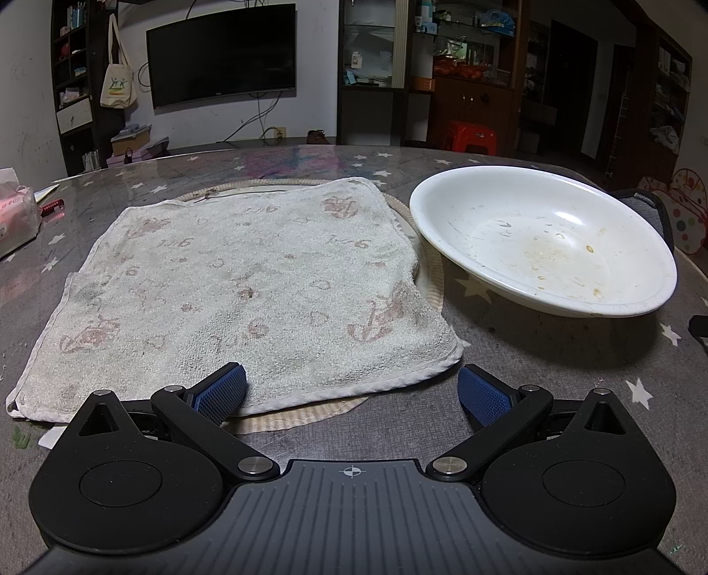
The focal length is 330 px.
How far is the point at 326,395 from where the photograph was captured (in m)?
0.146

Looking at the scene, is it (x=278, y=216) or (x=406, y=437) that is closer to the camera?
(x=406, y=437)

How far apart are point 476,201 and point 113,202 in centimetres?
43.8

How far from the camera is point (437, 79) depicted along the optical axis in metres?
1.844

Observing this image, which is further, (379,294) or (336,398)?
(379,294)

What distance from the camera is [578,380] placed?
0.152 meters

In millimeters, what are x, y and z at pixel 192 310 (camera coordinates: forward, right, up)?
(195, -102, -13)

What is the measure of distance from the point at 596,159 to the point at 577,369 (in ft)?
16.048

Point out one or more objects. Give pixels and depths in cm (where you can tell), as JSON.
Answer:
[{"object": "white bowl", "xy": [544, 247], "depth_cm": 24.6}, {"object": "round woven mat", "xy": [310, 413], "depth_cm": 14.1}, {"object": "tissue pack", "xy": [16, 216]}]

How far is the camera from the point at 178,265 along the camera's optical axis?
0.769 ft

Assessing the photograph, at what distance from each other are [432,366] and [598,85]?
5.244m

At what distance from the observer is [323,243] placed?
0.860 ft

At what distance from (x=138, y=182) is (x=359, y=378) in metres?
0.456

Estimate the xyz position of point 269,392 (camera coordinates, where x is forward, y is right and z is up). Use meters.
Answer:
(0.149, -0.039, -0.049)

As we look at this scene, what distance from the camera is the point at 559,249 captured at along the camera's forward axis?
24.4 cm

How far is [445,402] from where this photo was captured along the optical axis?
0.146 meters

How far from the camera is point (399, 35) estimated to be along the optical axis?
140.8 cm

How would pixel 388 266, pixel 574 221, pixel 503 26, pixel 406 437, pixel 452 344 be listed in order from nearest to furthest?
pixel 406 437, pixel 452 344, pixel 388 266, pixel 574 221, pixel 503 26
